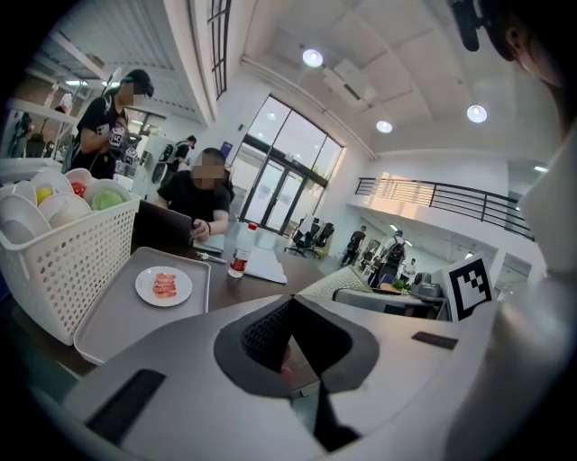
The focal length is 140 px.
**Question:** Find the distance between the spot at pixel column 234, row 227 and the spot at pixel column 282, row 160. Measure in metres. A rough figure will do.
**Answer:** roughly 2.6 m

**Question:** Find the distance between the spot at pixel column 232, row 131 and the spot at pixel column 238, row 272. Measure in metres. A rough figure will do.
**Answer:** roughly 4.1 m

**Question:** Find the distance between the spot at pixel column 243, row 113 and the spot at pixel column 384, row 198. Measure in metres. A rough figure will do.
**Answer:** roughly 5.1 m

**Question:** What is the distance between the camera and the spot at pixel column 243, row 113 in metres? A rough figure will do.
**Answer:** roughly 3.1 m

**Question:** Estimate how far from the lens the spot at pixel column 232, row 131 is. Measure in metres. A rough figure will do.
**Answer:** roughly 3.1 m

